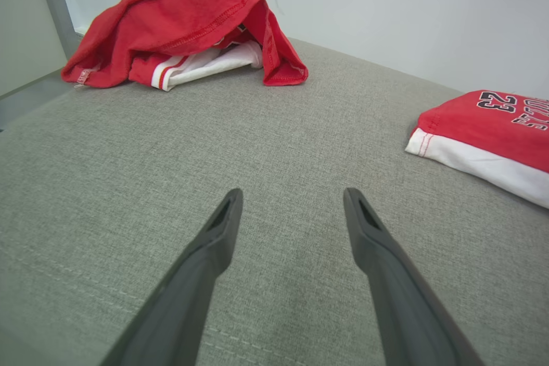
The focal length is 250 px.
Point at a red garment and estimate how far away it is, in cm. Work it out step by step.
Location: (168, 24)
Endpoints: (82, 39), (286, 37)
Apparent size = √((286 - 82)² + (39 - 37)²) = 204 px
Physical size ≈ 20.0 cm
Depth = focal length × physical size / apparent size = 250 × 20.0 / 204 = 24.5 cm
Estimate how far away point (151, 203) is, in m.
0.163
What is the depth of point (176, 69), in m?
0.236
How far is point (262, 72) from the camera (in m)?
0.281
